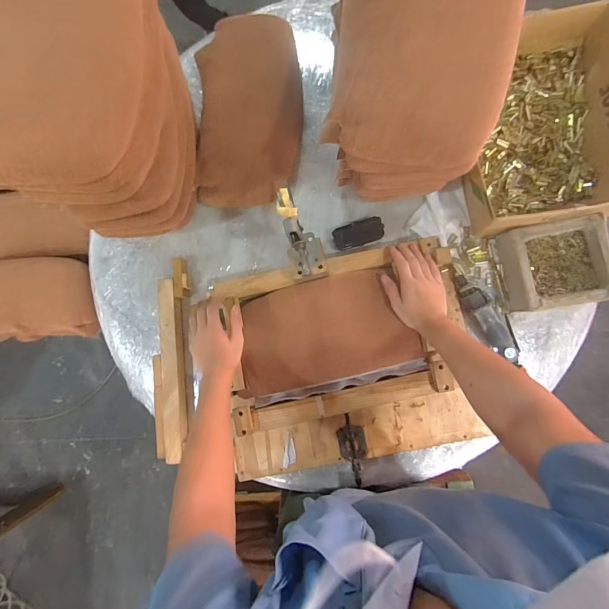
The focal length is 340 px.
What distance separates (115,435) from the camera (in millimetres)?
1696

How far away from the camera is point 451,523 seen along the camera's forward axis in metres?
0.328

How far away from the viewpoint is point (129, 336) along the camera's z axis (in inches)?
32.22

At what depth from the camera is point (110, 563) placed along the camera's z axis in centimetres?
170.4

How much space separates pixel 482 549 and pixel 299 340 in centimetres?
46.2

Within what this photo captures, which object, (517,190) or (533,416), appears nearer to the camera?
(533,416)

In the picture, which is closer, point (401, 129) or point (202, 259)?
point (401, 129)

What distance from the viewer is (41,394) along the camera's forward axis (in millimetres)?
1758

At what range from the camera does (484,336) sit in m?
0.679

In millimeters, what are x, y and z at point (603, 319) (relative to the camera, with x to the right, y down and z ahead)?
(1214, 60, 1366)

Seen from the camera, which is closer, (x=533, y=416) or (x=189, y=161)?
(x=533, y=416)

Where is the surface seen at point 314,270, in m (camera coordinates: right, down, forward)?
(0.019, -0.066, 0.651)

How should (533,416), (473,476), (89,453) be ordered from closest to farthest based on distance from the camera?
(533,416), (473,476), (89,453)

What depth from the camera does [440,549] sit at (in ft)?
0.900

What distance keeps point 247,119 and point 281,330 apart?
0.479 m

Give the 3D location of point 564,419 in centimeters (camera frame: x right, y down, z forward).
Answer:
(28.9, 12.8, 37.4)

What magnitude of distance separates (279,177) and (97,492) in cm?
184.7

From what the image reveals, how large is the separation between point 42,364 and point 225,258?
155.7 cm

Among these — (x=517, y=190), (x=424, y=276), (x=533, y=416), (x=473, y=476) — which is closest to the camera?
(x=533, y=416)

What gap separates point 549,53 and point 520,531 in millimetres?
929

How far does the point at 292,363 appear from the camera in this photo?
2.287 ft

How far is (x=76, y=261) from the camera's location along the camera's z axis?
1109 millimetres

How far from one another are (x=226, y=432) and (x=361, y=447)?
1.004 ft
